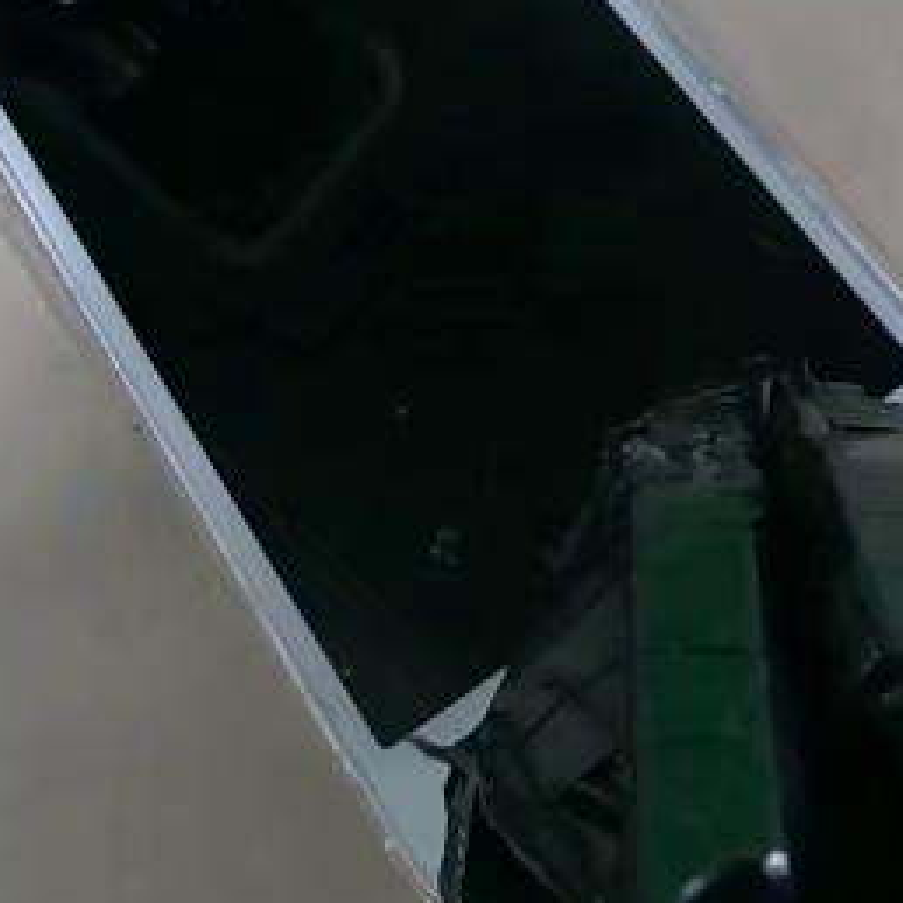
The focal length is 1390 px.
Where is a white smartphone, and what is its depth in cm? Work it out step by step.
Position in the image: (393, 197)
Edge pixels: (129, 394), (687, 45)
Span in pixels = √((687 − 129)² + (394 − 45)²) = 658 px
Physical span ≈ 6.0 cm
Depth = focal length × physical span ÷ span in pixels = 1390 × 6.0 ÷ 658 = 12.7 cm
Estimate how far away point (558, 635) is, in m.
0.07
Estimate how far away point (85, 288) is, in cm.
12.4
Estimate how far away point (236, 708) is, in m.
0.12
